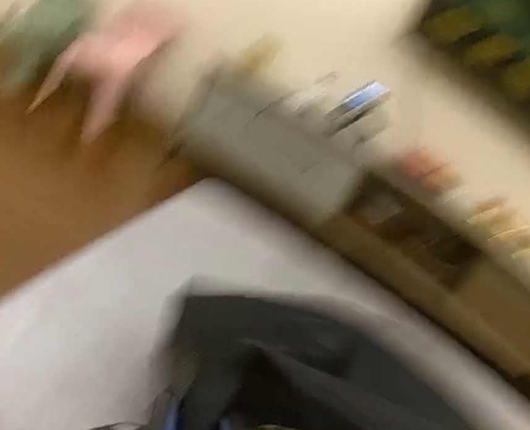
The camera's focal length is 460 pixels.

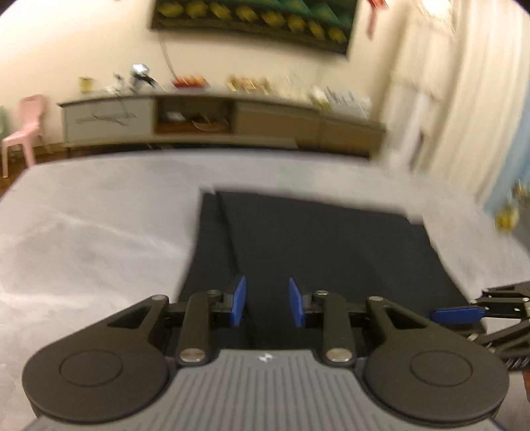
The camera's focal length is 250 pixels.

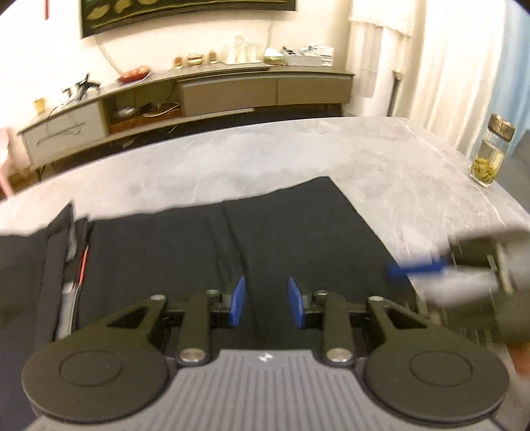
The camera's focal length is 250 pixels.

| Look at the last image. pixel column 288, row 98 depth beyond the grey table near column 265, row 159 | 97 centimetres |
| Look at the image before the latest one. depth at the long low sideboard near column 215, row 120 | 148 centimetres |
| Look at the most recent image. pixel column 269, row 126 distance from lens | 49 centimetres |
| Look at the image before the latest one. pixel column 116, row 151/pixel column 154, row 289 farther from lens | Pixel column 116, row 151 |
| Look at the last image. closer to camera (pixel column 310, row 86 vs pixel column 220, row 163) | Pixel column 220, row 163 |
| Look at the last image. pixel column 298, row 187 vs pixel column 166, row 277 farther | Pixel column 298, row 187 |
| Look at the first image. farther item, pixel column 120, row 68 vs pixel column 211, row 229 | Pixel column 120, row 68 |
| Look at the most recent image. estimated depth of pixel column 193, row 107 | 123 centimetres |
